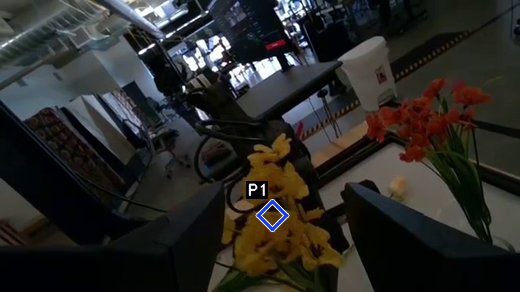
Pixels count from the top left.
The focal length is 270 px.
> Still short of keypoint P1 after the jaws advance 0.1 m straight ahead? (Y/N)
N
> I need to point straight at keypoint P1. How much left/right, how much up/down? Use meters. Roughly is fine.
left 0.00 / down 0.04
